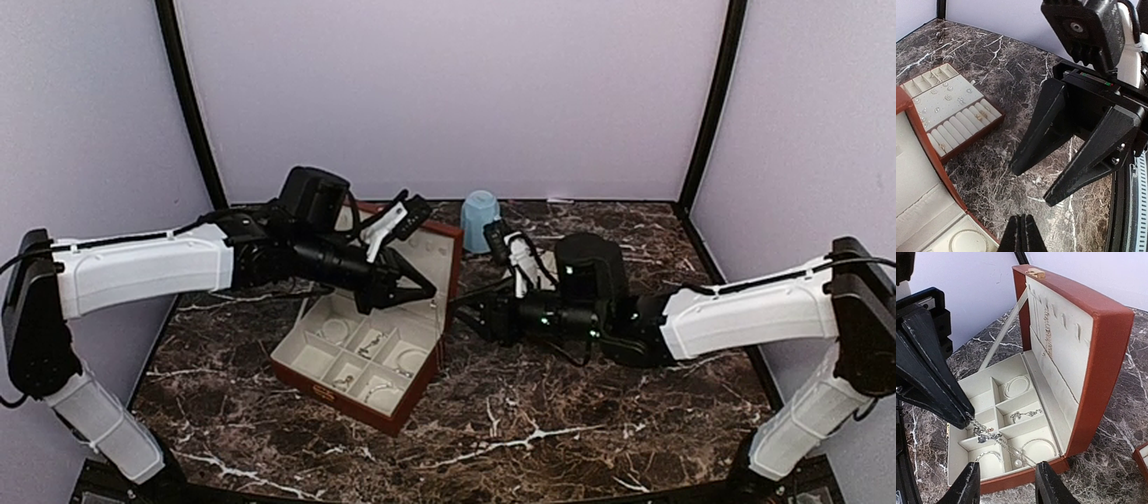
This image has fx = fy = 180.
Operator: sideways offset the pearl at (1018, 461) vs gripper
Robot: Right by 1.6 centimeters
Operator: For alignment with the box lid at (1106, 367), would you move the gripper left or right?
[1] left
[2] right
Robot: 2
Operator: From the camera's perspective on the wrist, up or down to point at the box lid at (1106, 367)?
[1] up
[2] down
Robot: 1
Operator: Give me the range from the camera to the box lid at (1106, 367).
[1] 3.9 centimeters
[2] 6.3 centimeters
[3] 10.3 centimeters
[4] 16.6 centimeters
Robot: 3
